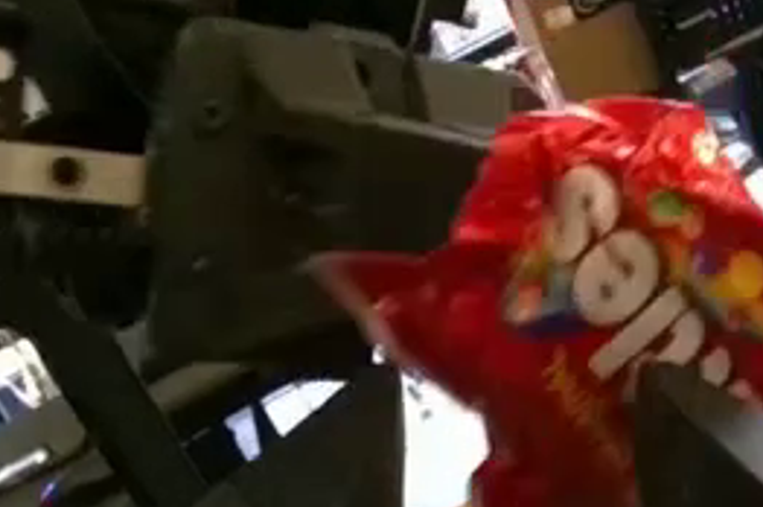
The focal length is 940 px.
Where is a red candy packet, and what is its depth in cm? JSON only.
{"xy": [610, 266], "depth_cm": 11.7}
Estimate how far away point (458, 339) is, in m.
0.121
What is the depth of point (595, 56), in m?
2.307
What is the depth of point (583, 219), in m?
0.117
